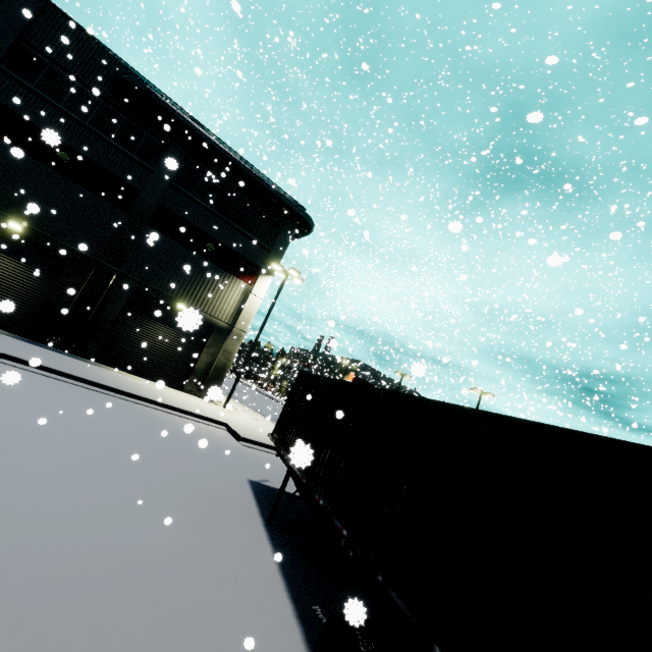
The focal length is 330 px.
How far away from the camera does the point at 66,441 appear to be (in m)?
7.30

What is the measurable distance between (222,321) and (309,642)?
18144mm

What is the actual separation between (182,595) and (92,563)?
122 centimetres

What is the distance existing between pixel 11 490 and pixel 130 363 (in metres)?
15.1

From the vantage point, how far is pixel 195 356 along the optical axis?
7914 mm

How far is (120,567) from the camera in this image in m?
4.31

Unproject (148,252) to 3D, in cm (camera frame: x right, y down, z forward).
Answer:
(-1009, -419, 1850)

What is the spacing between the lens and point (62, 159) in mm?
16109

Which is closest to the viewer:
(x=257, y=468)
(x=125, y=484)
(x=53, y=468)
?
(x=53, y=468)

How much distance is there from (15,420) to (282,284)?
1623 centimetres

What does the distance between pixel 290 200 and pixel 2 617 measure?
2212 cm

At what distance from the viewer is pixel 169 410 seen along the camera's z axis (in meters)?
14.4

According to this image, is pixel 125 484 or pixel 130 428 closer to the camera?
pixel 125 484

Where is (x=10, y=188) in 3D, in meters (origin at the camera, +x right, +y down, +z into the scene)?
(-14.73, -6.40, 15.23)

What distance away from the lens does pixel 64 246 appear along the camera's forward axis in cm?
1642

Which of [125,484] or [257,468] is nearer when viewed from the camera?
[125,484]

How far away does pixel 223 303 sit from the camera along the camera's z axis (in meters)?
21.0

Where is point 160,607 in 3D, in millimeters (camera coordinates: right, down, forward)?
(-2001, 3404, 3939)

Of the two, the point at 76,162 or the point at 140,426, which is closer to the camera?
the point at 140,426

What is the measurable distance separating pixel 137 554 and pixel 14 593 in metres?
1.52

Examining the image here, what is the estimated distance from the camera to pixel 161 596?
4121 millimetres

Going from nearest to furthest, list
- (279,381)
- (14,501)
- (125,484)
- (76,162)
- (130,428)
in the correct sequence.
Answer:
(14,501), (125,484), (130,428), (76,162), (279,381)

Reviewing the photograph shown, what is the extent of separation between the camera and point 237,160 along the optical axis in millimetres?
19797
